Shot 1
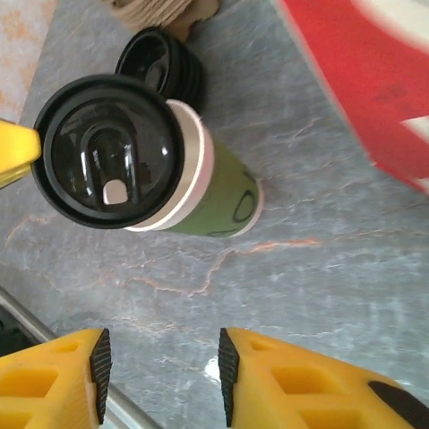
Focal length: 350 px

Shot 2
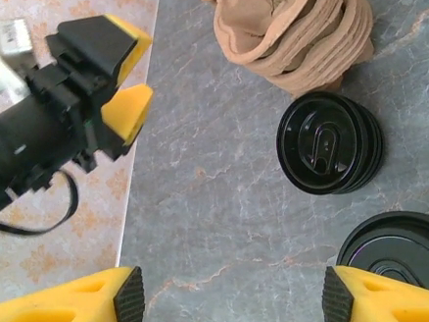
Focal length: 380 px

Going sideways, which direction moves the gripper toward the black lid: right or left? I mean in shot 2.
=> Right
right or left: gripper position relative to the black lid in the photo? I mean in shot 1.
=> Right
